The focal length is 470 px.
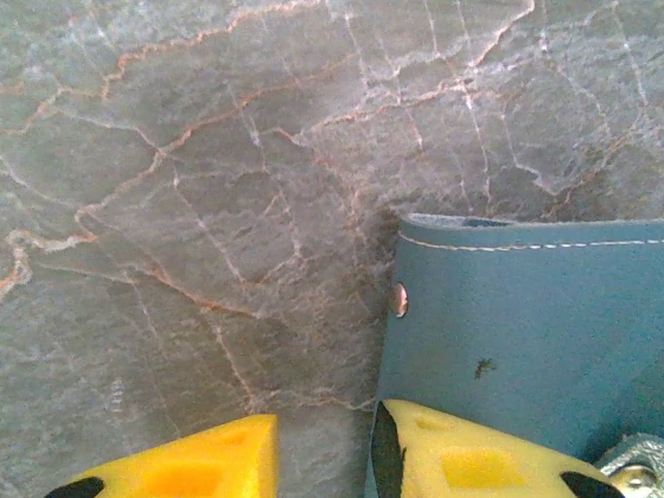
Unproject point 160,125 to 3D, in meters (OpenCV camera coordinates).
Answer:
(-0.030, -0.022, 0.081)

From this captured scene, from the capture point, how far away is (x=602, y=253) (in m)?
0.08

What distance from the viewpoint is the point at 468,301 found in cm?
8.1

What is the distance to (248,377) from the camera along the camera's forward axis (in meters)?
0.10

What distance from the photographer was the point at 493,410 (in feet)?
0.29

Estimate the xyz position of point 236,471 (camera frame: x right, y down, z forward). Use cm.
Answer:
(-1.4, 3.2, 6.6)

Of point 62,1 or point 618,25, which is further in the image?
point 618,25

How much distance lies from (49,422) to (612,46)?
136 millimetres

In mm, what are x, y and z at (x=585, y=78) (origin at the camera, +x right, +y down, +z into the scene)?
(52, -35, 96)

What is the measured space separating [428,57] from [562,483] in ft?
0.24

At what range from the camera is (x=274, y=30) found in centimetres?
8.2

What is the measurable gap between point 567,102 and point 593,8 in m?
0.02

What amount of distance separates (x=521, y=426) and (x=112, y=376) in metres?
0.08

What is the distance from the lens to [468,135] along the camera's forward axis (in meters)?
0.09

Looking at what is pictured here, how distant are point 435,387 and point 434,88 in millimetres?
57

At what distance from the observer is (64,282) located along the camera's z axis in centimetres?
8.4

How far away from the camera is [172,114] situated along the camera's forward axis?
3.20 inches

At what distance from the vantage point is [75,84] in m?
0.08
